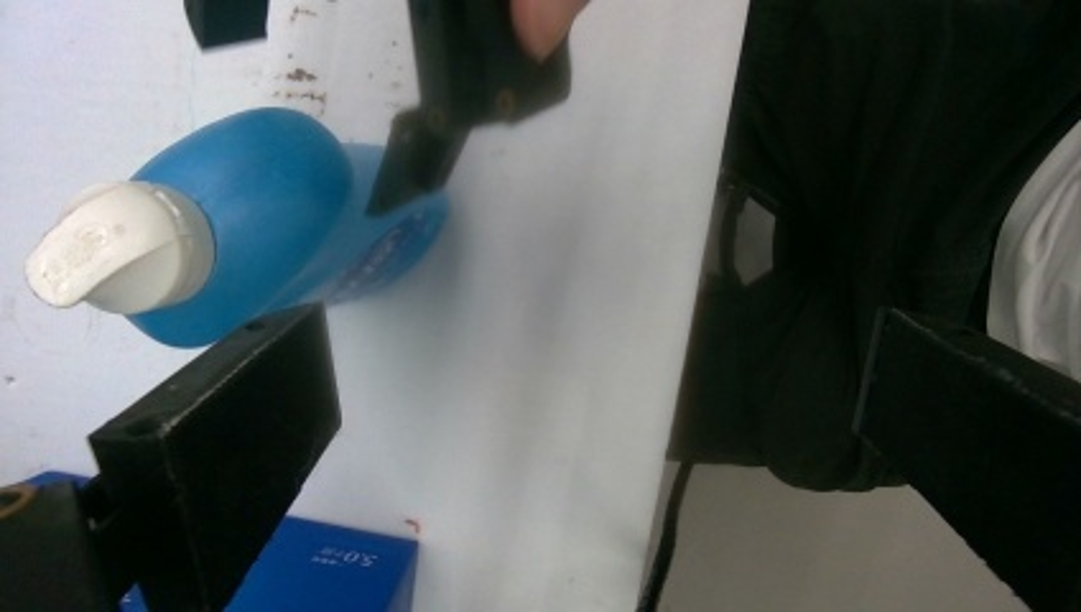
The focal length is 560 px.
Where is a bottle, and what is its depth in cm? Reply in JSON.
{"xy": [238, 235], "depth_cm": 15.3}
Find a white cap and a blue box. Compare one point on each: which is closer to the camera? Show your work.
White cap: at (121, 258), depth ≈ 13.0 cm
Blue box: at (327, 567), depth ≈ 30.9 cm
Compare the depths: 13.0 < 30.9
Closer: white cap
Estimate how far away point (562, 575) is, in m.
0.34
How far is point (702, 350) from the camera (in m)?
0.45
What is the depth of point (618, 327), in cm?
32.1
